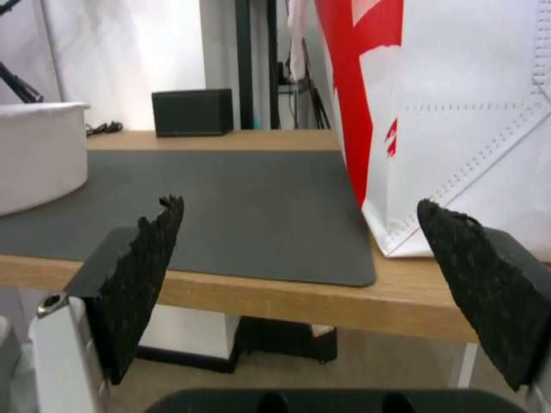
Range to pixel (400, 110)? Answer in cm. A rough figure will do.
Its depth is about 21 cm.

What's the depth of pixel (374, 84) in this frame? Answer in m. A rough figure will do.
Its depth is about 0.22 m.

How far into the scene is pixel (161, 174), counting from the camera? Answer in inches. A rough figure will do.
It's roughly 19 in from the lens.

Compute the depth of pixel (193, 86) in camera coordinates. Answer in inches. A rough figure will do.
The camera is 35 in from pixel (193, 86).

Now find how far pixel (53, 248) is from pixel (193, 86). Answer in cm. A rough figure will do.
I get 69 cm.

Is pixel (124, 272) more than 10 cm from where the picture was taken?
No.

